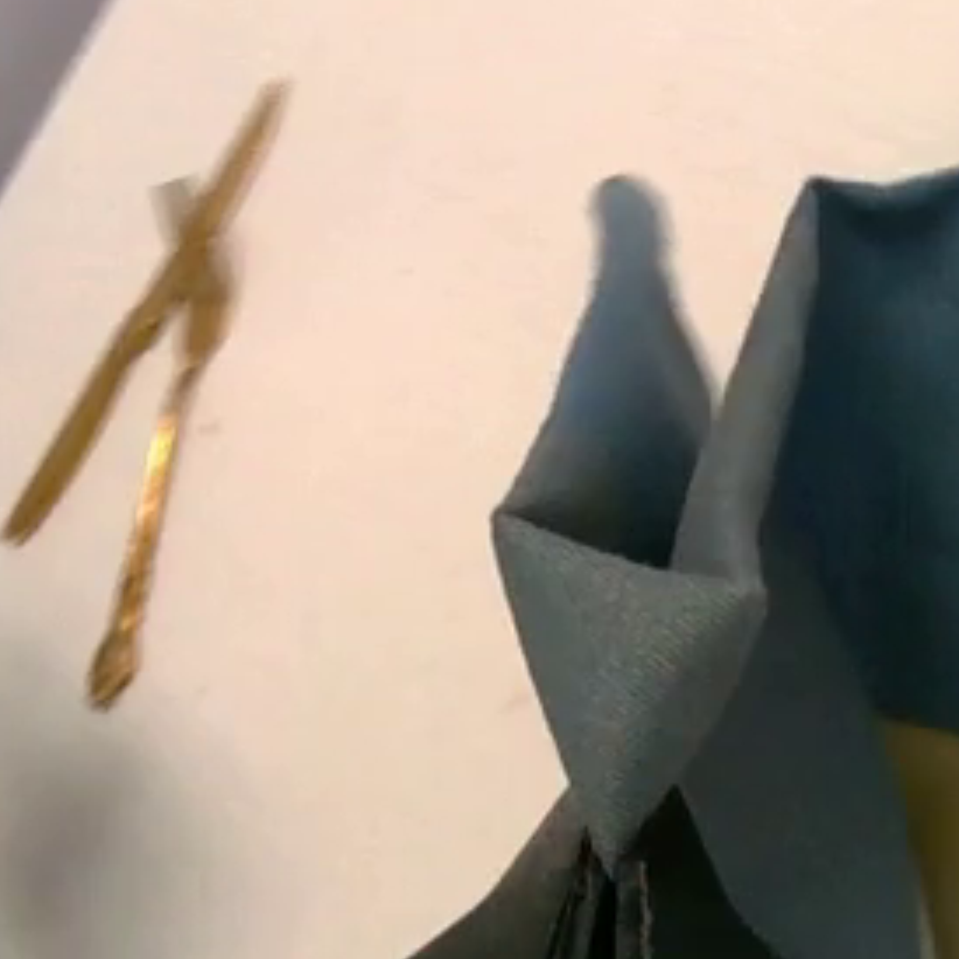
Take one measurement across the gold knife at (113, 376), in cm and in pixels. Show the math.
Real span ≈ 21.7 cm
Opposite edges: (16, 541), (286, 87)
Apparent span = √((286 − 16)² + (541 − 87)²) = 528 px
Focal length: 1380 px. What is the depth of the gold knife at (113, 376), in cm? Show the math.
Distance = focal length × real span ÷ apparent span = 1380 × 21.7 ÷ 528 = 56.7 cm
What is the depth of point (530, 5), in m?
0.479
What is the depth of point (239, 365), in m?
0.515
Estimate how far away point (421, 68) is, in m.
0.504
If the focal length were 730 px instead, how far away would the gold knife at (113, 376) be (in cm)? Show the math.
Distance = focal length × real span ÷ apparent span = 730 × 21.7 ÷ 528 = 30.0 cm
